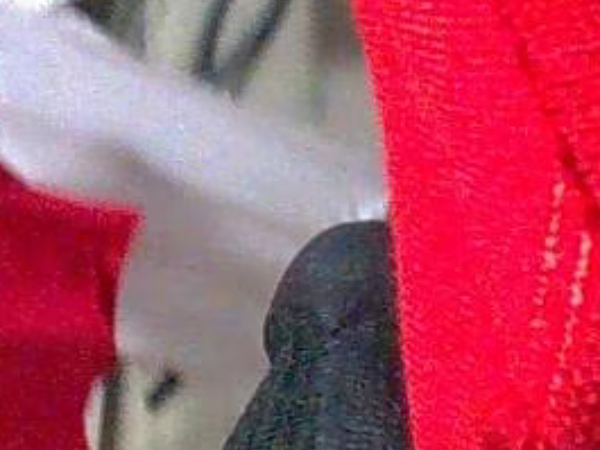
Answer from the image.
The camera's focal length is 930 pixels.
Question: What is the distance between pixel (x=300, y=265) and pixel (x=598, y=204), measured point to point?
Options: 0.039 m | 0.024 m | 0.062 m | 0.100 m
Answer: 0.039 m

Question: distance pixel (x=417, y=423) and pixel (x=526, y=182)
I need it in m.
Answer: 0.019 m

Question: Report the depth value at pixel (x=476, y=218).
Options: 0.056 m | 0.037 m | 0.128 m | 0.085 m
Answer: 0.056 m

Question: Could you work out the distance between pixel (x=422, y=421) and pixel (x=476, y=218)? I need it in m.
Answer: 0.015 m

